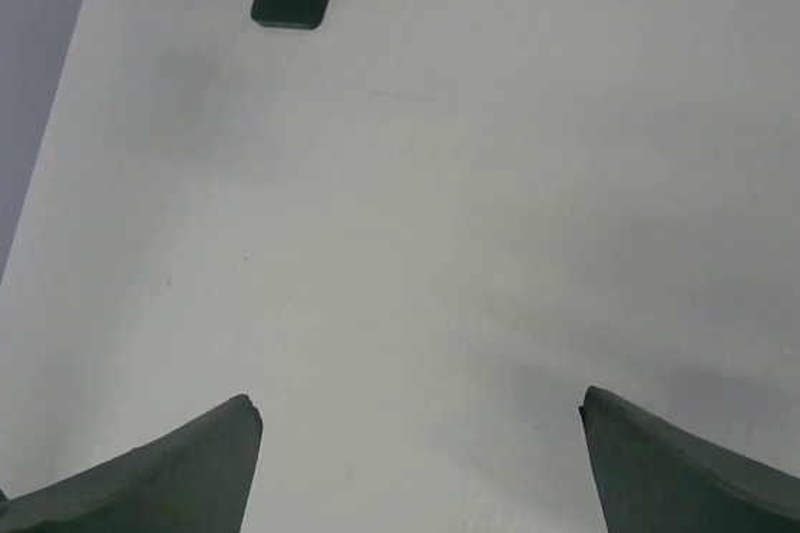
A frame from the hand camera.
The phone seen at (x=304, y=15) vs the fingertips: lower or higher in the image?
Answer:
higher
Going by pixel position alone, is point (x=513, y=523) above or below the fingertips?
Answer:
below
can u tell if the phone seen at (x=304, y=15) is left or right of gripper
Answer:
left
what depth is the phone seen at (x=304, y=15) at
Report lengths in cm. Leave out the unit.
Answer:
38.1
